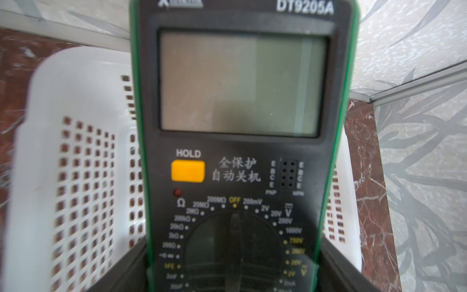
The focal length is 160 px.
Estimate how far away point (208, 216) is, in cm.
6.7
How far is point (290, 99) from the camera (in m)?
0.062
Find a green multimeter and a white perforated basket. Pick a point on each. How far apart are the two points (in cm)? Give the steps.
Green multimeter: at (242, 68), depth ≈ 6.1 cm
White perforated basket: at (76, 220), depth ≈ 14.0 cm
Gap across the image ≈ 16.2 cm
Depth gap = 14.0 − 6.1 = 7.9 cm
Straight-line distance = √(gap across the image² + depth gap²) = √(16.2² + 7.9²) = 18.0 cm
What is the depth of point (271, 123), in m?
0.063
